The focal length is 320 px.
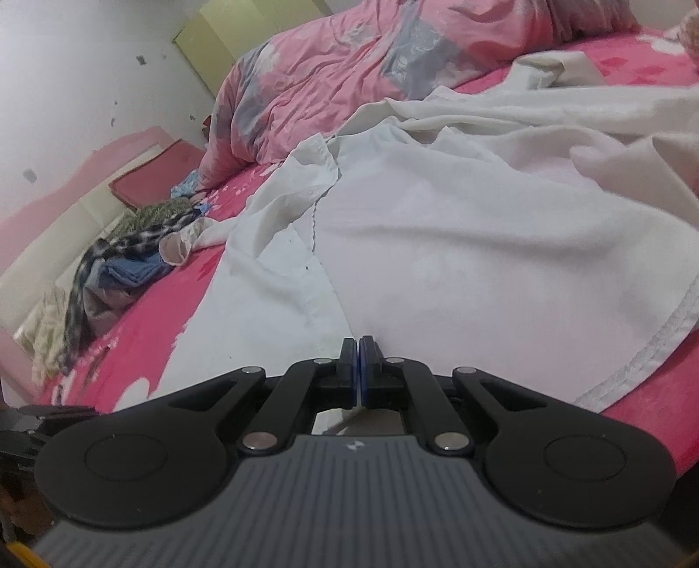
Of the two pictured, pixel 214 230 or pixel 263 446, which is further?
pixel 214 230

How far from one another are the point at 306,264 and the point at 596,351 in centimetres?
21.3

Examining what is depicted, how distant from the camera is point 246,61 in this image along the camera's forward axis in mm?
893

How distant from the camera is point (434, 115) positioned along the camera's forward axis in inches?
12.40

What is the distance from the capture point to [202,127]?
6.546 ft

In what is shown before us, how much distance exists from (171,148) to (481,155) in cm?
183.0

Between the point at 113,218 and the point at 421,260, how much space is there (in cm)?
149.1

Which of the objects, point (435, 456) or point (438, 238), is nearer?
point (435, 456)

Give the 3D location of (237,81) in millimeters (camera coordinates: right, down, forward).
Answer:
(-414, -636, 940)

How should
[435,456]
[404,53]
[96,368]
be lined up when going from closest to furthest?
1. [435,456]
2. [96,368]
3. [404,53]

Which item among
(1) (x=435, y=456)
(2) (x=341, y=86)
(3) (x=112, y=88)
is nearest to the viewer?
(1) (x=435, y=456)

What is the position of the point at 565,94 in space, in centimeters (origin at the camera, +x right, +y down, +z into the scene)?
(16.7, -13.7, 19.3)

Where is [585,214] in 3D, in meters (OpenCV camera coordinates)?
(0.105, -0.024, 0.121)

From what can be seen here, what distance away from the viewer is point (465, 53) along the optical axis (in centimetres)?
44.2

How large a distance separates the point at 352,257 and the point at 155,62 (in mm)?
2433

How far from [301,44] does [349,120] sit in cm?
56.1

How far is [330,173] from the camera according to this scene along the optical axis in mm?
432

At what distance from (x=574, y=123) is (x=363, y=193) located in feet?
0.677

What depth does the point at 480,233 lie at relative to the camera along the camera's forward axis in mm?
168

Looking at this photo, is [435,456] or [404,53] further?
[404,53]

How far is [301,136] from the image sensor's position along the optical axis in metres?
0.729

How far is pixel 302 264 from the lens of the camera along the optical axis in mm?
262

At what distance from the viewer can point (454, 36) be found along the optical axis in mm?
432
